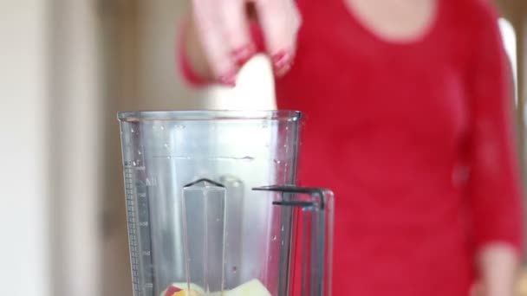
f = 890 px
Judging from the image, the blender jug rim at (209, 115) is about 5.7 in long.
Seen from the camera, the blender jug rim at (209, 115) lies at a depth of 27.6 in.
